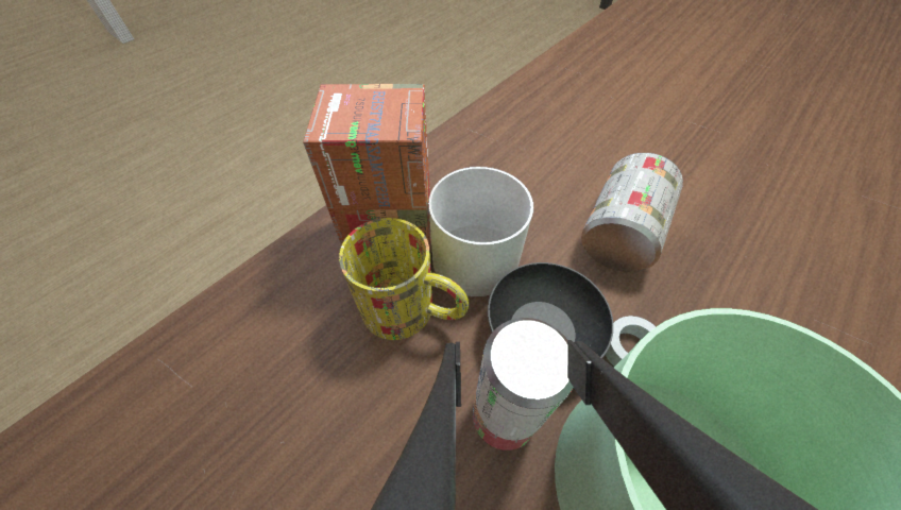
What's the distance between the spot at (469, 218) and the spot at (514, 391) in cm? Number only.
25
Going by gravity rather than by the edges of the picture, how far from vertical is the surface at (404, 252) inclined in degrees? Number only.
0
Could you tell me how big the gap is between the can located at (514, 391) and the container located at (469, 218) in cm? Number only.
9
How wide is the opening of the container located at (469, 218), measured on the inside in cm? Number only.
9
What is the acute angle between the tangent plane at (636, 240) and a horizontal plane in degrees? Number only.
90
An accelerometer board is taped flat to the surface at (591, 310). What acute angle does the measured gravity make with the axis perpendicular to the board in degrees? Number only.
55
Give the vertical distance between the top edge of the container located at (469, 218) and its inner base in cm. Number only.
8
